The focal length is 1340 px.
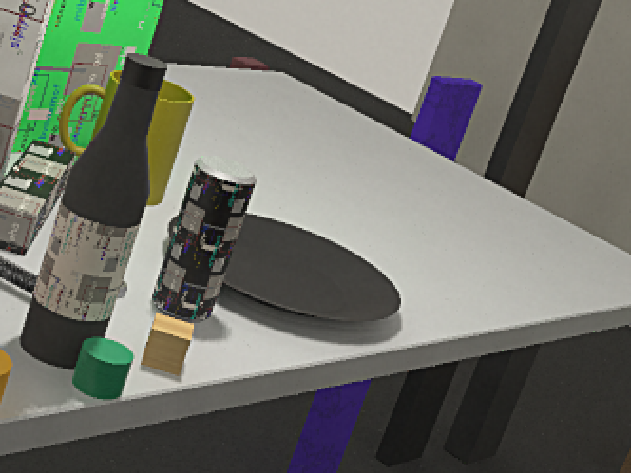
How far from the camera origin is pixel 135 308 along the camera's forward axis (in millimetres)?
1113

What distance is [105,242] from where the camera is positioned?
942 mm

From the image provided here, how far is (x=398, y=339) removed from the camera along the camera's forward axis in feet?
4.10

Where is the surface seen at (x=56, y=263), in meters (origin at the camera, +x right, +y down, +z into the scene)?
(-0.186, 0.019, 0.951)

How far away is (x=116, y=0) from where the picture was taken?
1383 mm

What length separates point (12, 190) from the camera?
1157 mm

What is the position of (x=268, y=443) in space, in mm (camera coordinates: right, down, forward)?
(-97, 427, 2794)

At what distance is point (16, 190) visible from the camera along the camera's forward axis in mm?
1160

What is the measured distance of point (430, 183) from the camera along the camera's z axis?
1823mm

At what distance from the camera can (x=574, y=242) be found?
178.5 centimetres

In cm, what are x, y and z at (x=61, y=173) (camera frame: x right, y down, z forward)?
(-23.8, -5.8, 124.1)

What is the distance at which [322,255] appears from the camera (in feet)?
4.45
